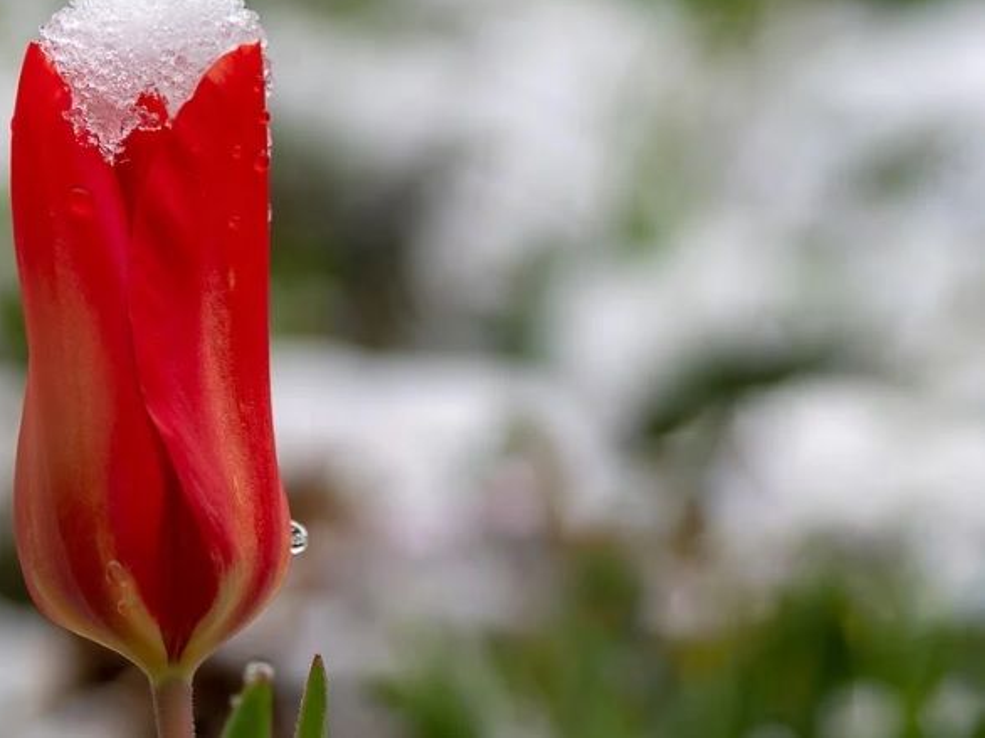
[request] How broad is the tulip at pixel (148, 365), in centimetres?
[reply] 2.2
[request] The length of the flower petal at pixel (214, 326) is what, in centimetres?
[reply] 5.4
[request] The red petal at pixel (78, 379) — real length, in centimetres?
[reply] 5.7
